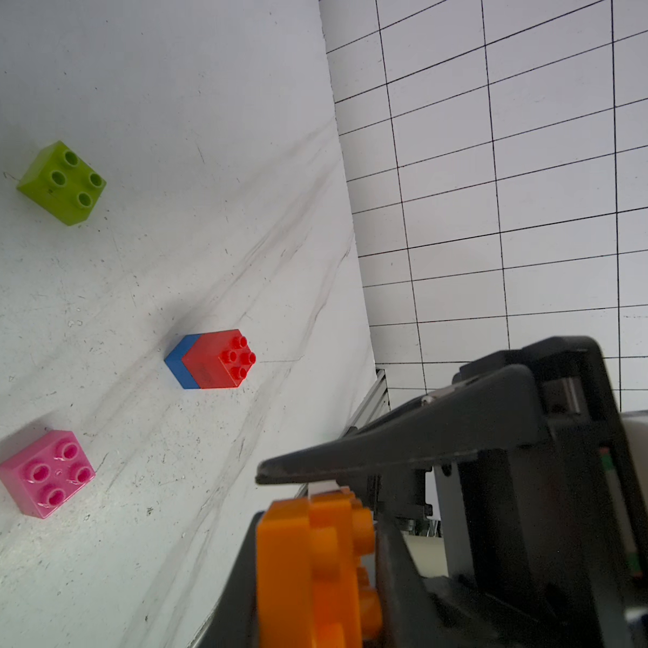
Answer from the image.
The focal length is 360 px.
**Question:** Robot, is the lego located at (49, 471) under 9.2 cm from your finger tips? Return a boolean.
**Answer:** False

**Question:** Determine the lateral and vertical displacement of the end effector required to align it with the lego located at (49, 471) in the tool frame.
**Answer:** Left by 15.4 cm; down by 6.7 cm

